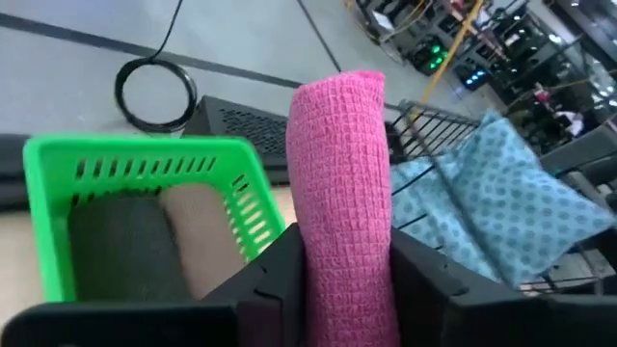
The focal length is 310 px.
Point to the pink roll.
339,183

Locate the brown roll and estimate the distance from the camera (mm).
208,231, 184 mm

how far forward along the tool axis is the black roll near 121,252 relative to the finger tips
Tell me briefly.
The black roll near 121,252 is 31 mm ahead.

